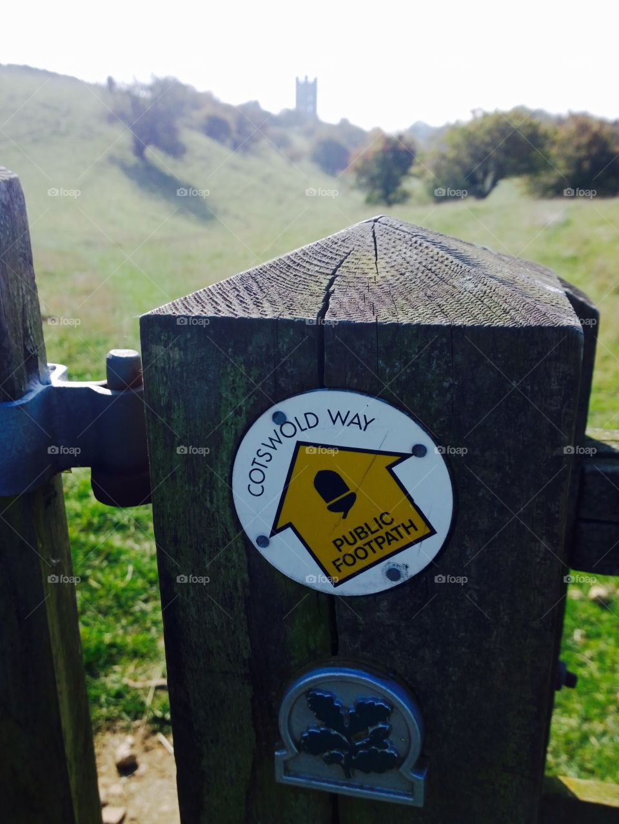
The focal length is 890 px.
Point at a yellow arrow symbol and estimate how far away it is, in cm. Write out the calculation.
Pixel: (349, 507)
Opposite edges: (287, 476), (416, 542)
Size in the image = √((416 − 287)² + (542 − 476)²) = 145 px
Physical size ≈ 4.9 cm
Distance from the camera = focal length × physical size / size in the image = 890 × 4.9 / 145 = 30.1 cm
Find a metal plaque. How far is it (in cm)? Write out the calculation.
Pixel: (351, 735)
Opposite edges: (282, 703), (425, 770)
Size in the image = √((425 − 282)² + (770 − 703)²) = 158 px
Physical size ≈ 5.6 cm
Distance from the camera = focal length × physical size / size in the image = 890 × 5.6 / 158 = 31.5 cm
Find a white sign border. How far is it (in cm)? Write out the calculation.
Pixel: (349, 435)
Opposite edges: (235, 458), (454, 509)
Size in the image = √((454 − 235)² + (509 − 458)²) = 225 px
Physical size ≈ 7.6 cm
Distance from the camera = focal length × physical size / size in the image = 890 × 7.6 / 225 = 30.1 cm
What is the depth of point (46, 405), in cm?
34.5
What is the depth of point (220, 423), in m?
0.31
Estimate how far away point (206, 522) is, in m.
0.32
